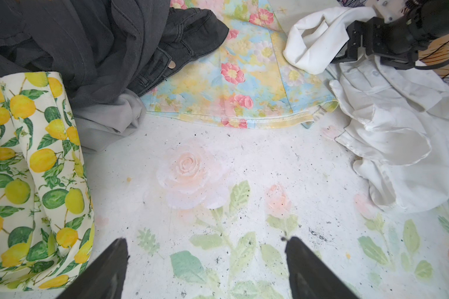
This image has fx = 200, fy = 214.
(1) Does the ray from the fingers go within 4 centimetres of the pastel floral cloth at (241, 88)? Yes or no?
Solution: No
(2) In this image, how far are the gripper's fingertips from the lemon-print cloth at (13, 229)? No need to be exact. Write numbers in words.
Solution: Twenty-one centimetres
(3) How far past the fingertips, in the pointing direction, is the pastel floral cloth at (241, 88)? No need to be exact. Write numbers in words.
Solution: Thirty-two centimetres
